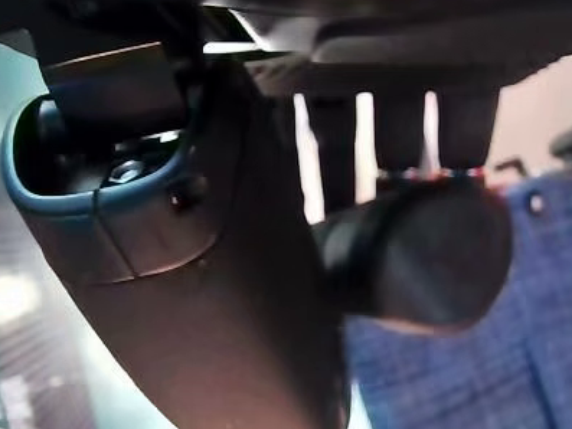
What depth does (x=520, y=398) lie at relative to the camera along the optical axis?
23.2cm

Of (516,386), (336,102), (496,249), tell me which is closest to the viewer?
(496,249)

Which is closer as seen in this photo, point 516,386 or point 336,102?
point 336,102

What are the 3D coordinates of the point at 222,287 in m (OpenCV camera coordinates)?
(-0.009, 0.010, 0.063)

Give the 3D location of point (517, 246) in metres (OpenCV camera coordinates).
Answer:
(0.141, 0.020, 0.249)

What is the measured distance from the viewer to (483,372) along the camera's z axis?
0.23 m

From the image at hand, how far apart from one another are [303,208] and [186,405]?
39 mm

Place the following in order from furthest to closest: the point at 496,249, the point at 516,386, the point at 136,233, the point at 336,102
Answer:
the point at 516,386
the point at 336,102
the point at 496,249
the point at 136,233

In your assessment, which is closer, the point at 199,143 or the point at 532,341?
the point at 199,143

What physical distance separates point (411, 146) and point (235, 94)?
0.09 meters

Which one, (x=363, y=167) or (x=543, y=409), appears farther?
(x=543, y=409)

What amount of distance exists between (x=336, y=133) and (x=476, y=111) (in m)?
0.04

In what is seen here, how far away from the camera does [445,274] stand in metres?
0.09

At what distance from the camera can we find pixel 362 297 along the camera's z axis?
0.09 metres

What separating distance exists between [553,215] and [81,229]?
278 millimetres

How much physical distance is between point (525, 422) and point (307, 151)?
0.690 ft

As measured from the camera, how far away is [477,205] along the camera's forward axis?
86 millimetres

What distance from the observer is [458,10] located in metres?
0.05

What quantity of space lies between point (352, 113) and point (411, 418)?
0.17m

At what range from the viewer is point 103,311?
2.57 inches

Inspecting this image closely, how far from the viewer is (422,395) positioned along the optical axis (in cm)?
22.0

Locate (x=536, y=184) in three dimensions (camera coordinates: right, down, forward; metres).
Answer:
(0.158, -0.019, 0.259)

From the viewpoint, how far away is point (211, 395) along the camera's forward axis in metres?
0.07
